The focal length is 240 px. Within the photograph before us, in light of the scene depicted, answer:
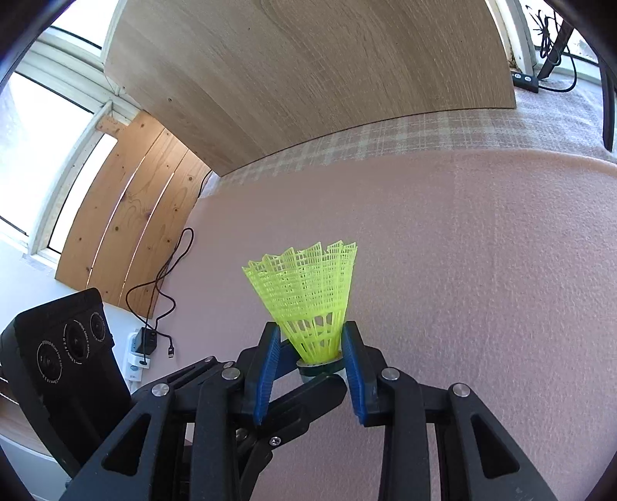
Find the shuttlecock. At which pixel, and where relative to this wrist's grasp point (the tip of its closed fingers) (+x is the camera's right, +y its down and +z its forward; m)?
[304,293], offset (-0.003, -0.024, -0.010)

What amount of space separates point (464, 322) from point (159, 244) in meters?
0.584

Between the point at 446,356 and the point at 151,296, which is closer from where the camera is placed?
the point at 446,356

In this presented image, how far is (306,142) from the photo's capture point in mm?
317

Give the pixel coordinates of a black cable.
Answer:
(159,278)

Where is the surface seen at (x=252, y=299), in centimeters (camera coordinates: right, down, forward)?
(-6.4, 3.6, 26.4)

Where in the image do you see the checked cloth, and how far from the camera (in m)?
[385,138], 0.228 m

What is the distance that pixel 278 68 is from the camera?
20.5cm

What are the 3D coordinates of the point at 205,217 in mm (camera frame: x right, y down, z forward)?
(-213, -104, 450)

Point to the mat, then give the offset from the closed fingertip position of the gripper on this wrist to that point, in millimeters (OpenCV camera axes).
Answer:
[482,289], offset (114, -22, -1)

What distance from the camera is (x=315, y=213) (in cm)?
25.1

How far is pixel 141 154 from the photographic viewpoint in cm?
41.9

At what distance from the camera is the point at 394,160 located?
0.690ft

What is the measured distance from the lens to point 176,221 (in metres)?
0.510

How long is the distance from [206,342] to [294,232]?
19.2cm

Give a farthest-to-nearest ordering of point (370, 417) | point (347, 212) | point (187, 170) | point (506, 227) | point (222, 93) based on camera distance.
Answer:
point (187, 170), point (222, 93), point (347, 212), point (506, 227), point (370, 417)

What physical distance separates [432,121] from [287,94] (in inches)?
6.93

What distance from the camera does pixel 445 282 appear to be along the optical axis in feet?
0.480

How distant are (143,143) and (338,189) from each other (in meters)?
0.517

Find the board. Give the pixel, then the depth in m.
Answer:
(308, 69), 0.197 m

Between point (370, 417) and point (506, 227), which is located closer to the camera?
point (370, 417)

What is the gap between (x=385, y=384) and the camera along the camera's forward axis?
6.9 centimetres
